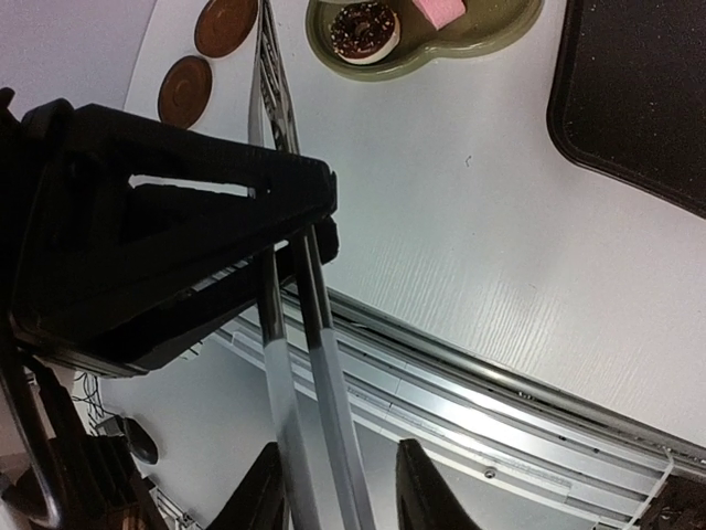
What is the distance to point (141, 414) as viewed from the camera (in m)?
0.591

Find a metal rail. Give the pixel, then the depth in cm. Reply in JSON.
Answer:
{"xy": [496, 387], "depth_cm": 31.6}

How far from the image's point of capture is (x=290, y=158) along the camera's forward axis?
94 millimetres

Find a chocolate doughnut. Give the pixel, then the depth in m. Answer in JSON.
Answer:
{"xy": [364, 30], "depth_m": 0.310}

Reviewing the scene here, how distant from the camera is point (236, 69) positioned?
1.385 ft

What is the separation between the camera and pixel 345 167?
367mm

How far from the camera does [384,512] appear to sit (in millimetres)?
373

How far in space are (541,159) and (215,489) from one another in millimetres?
631

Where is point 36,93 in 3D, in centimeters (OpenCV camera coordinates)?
(-47.4, -26.4, 40.6)

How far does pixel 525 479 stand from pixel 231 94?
542mm

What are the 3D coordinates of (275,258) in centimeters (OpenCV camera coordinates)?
(-2.1, -0.2, 11.0)

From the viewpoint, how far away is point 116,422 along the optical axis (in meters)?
0.623

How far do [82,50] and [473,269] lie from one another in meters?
0.647

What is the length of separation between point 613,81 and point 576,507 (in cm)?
39.6

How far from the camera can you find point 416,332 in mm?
351

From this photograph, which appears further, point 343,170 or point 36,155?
point 343,170

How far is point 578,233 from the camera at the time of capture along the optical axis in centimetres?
27.5

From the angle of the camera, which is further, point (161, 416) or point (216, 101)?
point (161, 416)

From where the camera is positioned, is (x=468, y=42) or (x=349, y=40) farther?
(x=349, y=40)

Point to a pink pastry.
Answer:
(439,9)
